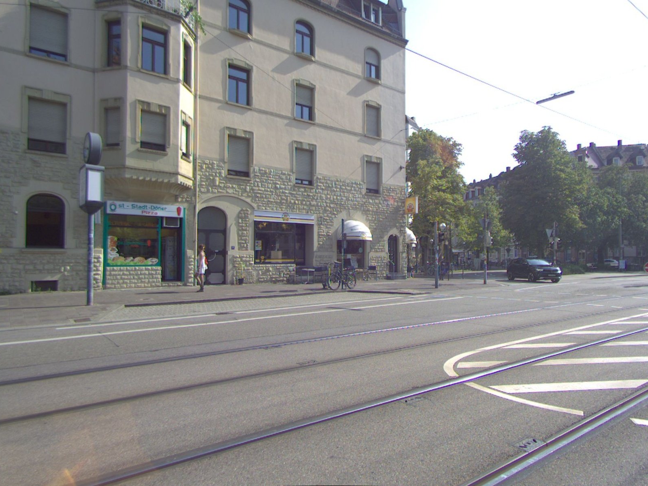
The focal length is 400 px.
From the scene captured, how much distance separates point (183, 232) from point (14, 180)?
20.3ft

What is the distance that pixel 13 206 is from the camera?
48.8ft

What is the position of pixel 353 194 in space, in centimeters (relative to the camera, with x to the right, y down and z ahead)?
(181, -281, 2402)

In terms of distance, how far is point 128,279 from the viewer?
16.8 meters

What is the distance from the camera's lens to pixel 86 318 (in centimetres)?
1061

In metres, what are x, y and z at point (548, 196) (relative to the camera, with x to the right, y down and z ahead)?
(20.28, -4.04, 35.42)

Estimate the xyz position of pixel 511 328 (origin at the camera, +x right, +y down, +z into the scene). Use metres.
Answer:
(3.76, 1.65, 7.87)

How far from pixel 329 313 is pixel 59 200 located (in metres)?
11.9

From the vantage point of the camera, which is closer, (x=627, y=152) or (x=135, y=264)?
(x=135, y=264)

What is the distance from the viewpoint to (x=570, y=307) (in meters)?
11.2

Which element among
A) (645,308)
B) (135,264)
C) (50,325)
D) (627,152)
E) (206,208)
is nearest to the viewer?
(50,325)

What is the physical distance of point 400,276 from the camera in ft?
83.5

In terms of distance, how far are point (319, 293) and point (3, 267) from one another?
37.9 ft

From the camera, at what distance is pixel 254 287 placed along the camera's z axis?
58.5 ft

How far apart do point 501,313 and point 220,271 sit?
13.4 m

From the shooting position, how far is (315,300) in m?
15.0

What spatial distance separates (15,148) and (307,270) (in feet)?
43.9

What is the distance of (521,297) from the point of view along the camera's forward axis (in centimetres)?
1440

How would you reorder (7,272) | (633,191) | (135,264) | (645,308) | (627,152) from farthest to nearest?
(627,152), (633,191), (135,264), (7,272), (645,308)

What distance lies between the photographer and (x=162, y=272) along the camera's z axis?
19.0 metres

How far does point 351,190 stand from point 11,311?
17096 millimetres

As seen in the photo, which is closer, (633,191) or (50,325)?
(50,325)

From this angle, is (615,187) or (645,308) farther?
(615,187)
